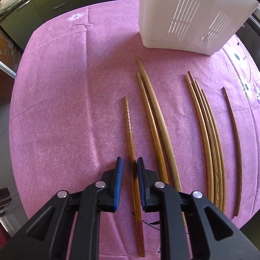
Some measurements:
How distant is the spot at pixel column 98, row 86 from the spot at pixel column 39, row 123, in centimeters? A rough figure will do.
10 cm
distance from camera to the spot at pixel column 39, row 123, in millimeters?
133 mm
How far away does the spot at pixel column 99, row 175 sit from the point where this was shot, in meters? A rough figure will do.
0.13 m
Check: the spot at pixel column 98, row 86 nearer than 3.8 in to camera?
no
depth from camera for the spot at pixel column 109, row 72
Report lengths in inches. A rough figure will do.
6 in
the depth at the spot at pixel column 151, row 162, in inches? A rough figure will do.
5 in
